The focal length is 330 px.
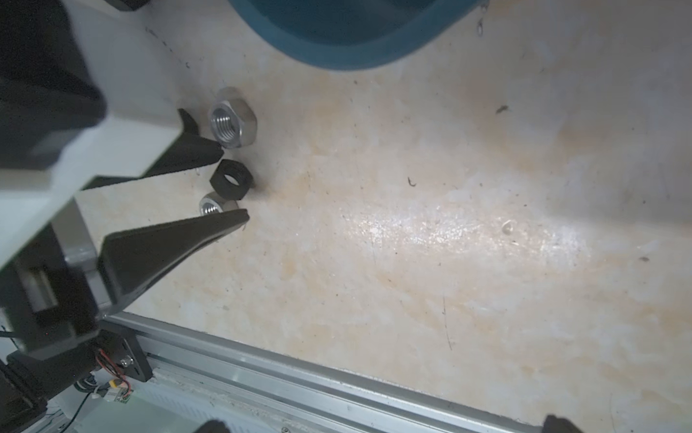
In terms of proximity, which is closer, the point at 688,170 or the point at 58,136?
the point at 58,136

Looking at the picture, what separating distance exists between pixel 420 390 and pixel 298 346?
0.10 m

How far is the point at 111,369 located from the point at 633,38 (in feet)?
1.76

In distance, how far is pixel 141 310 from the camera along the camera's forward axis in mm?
367

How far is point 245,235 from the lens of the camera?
9.53 inches

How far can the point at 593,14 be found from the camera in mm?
106

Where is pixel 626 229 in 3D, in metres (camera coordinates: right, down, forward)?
(0.116, 0.005, 0.121)

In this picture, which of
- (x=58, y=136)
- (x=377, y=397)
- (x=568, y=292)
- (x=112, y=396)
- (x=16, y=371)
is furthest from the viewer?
(x=112, y=396)

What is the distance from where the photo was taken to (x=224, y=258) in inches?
10.45

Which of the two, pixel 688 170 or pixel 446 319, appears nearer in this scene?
pixel 688 170

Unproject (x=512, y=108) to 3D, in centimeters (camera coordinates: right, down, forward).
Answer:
(6.8, -4.1, 12.8)

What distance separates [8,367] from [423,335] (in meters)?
0.45

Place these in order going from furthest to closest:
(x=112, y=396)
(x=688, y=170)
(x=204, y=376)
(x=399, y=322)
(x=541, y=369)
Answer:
(x=112, y=396) > (x=204, y=376) > (x=399, y=322) > (x=541, y=369) > (x=688, y=170)

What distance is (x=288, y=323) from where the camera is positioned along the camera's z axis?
0.26 meters

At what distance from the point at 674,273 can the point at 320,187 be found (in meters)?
0.17

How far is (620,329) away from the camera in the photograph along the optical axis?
5.29 inches

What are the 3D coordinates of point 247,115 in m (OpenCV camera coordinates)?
(-0.053, -0.051, 0.193)

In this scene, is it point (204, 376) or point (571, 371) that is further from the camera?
point (204, 376)

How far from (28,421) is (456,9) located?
1.683 feet

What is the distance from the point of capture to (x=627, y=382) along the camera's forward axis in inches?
5.52

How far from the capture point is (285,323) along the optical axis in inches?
10.19

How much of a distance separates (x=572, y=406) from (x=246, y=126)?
23.1cm

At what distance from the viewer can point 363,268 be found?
0.653ft
